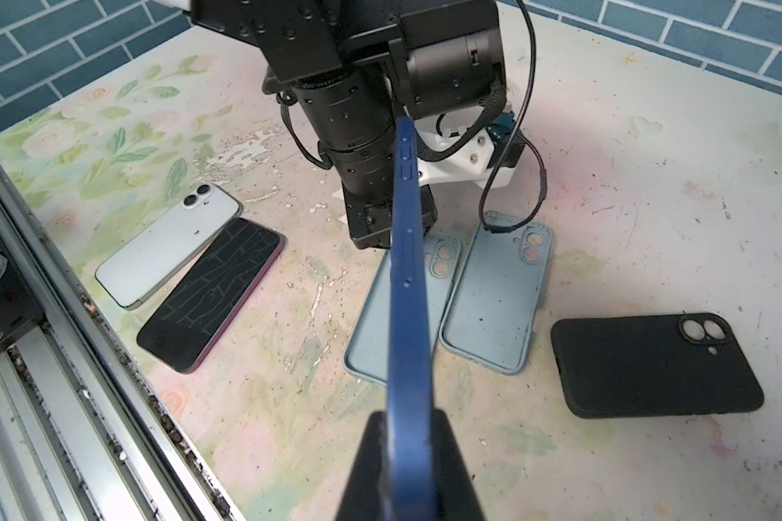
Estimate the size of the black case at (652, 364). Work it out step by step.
Physical size ≈ 15.2 cm
Edge pixels: (557, 368), (747, 361)
Size in the image = √((747 − 557)² + (368 − 361)²) = 190 px
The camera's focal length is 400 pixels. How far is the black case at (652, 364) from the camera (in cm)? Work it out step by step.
Depth = focal length × physical size ÷ size in the image = 400 × 15.2 ÷ 190 = 32.0 cm
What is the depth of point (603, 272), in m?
0.39
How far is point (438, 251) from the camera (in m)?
0.42
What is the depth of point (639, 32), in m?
0.60
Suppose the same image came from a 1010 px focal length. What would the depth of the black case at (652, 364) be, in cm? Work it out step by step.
Depth = focal length × physical size ÷ size in the image = 1010 × 15.2 ÷ 190 = 80.8 cm
